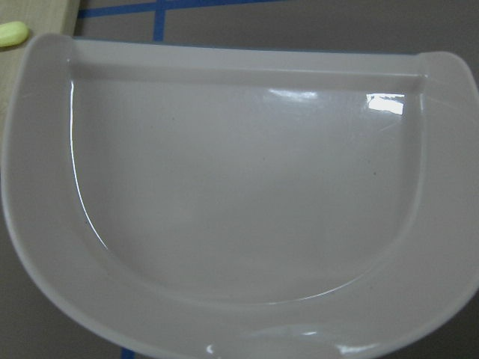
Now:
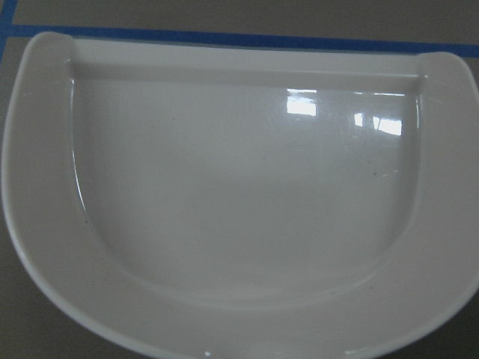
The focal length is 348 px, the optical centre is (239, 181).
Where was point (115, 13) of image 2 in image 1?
out of view
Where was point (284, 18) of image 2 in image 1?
out of view
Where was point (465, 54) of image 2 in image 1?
out of view
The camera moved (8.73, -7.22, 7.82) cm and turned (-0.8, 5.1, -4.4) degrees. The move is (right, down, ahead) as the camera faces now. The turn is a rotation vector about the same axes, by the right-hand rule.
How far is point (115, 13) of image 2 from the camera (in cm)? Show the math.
Same point in image 1: out of view, so can't triangulate
Estimated depth ≈ 24.9 cm
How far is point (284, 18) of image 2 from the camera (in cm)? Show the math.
Same point in image 1: out of view, so can't triangulate
Estimated depth ≈ 24.7 cm
